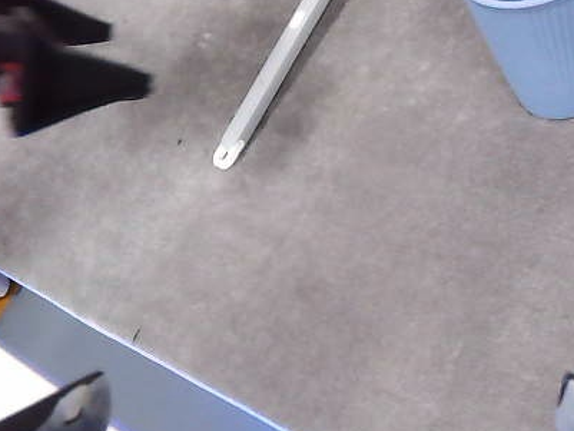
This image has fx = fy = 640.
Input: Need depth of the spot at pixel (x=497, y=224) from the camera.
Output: Close to 355 millimeters.
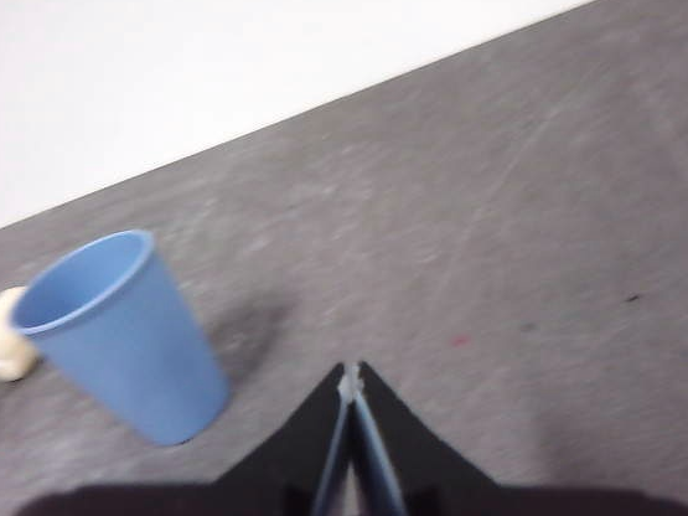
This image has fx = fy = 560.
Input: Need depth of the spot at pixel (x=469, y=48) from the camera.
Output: Close to 685 millimeters.
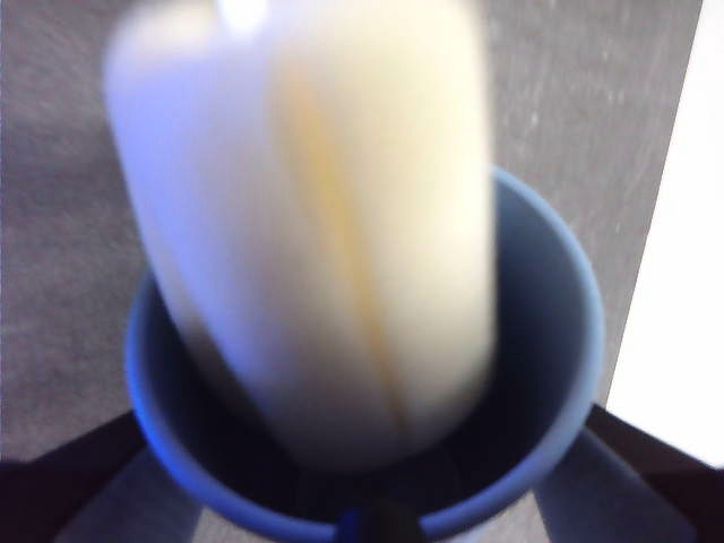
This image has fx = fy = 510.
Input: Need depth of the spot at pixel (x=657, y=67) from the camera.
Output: Close to 524 millimeters.
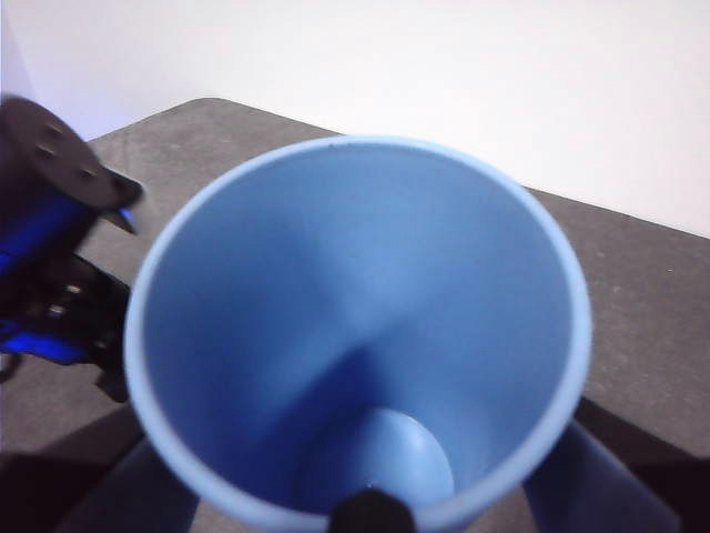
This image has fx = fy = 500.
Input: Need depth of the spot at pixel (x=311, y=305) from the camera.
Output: Close to 131 millimeters.
